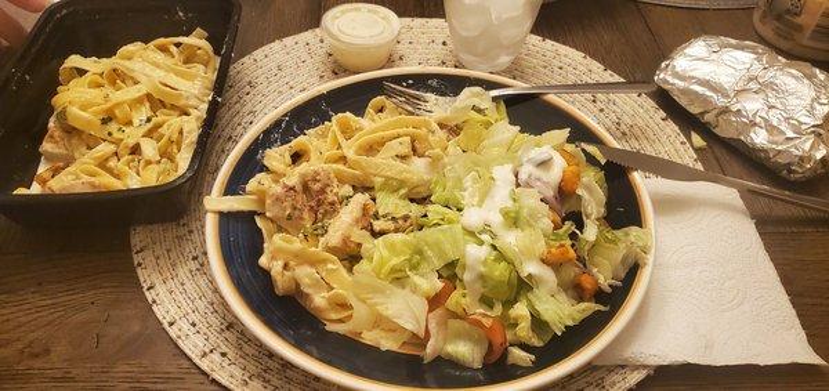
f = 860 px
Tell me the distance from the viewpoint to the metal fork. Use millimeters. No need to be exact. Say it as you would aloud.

six hundred millimetres

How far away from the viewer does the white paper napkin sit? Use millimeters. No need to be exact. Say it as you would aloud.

five hundred seventeen millimetres

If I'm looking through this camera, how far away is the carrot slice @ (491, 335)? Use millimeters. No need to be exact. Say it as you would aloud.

four hundred sixty-two millimetres

